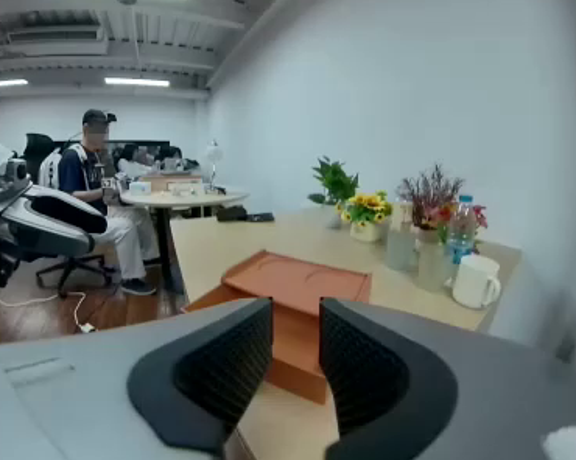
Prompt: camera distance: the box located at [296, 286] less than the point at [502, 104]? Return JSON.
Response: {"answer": true}

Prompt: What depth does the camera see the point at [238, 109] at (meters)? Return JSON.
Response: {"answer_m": 2.891}

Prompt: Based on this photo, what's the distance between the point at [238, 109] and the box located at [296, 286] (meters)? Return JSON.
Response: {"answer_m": 3.097}

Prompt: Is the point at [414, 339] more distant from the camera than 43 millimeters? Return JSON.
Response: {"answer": true}

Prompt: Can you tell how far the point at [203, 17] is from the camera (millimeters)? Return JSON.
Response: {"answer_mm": 1970}

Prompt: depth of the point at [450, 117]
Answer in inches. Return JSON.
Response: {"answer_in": 32.2}

